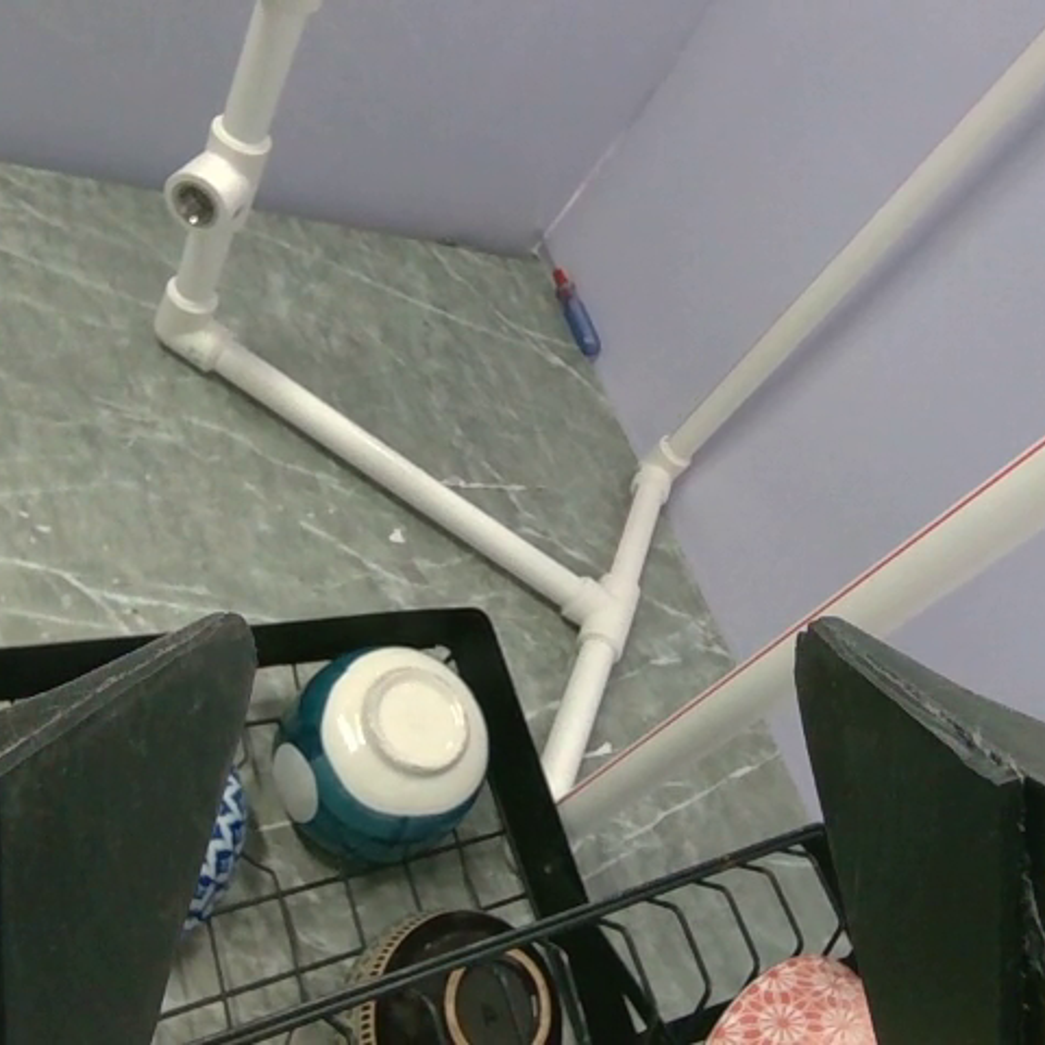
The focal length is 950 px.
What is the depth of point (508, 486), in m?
0.75
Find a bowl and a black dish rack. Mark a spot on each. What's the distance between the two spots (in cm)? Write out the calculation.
Bowl: at (384, 741), depth ≈ 46.7 cm
Black dish rack: at (268, 956), depth ≈ 46.6 cm
Offset across the image ≈ 12.2 cm
Depth offset = 46.7 - 46.6 = 0.1 cm
Total distance = sqrt(offset across the image^2 + depth offset^2) = sqrt(12.2^2 + 0.1^2) = 12.2 cm
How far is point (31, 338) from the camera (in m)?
0.60
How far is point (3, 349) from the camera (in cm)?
58.3
